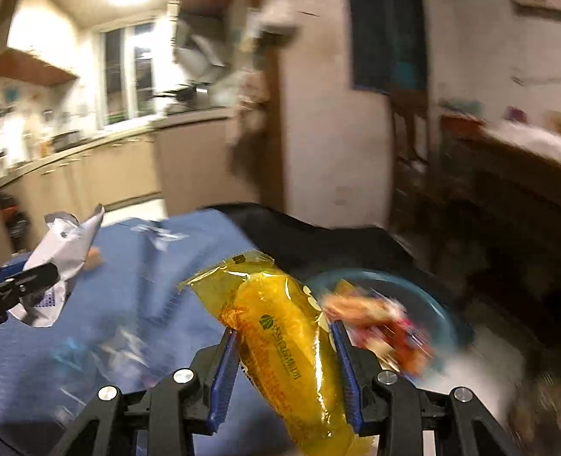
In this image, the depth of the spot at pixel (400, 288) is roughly 24in.
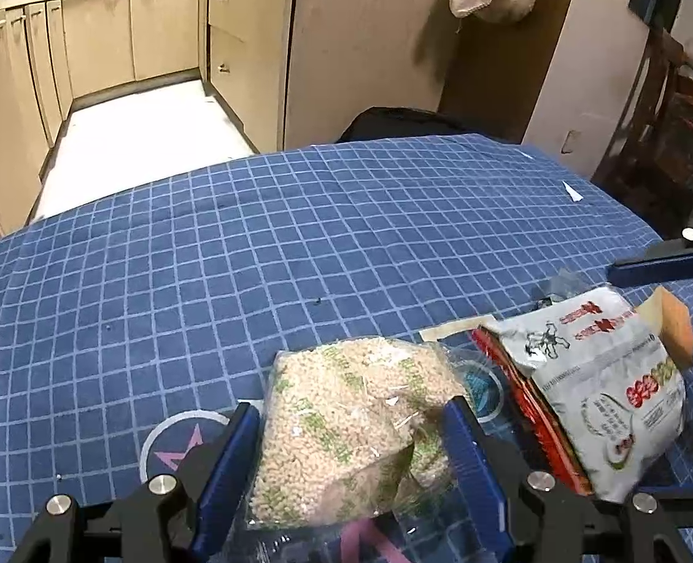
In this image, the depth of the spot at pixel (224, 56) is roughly 51in.
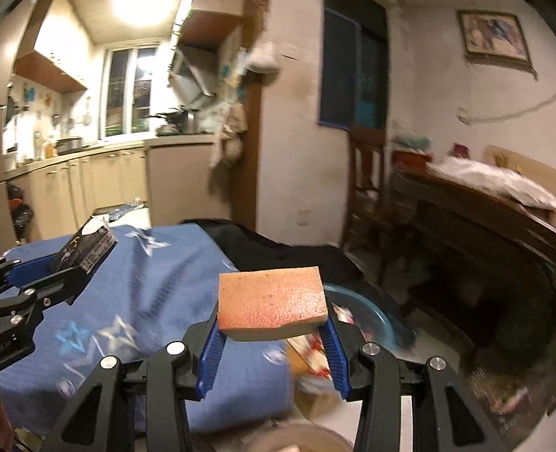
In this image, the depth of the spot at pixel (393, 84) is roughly 62in.
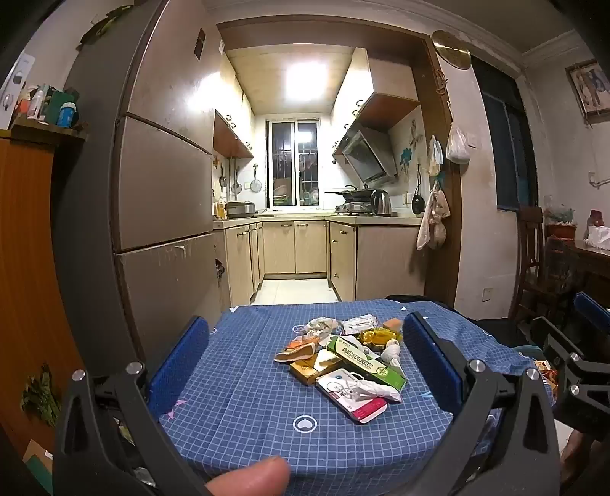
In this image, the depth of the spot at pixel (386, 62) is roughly 48in.
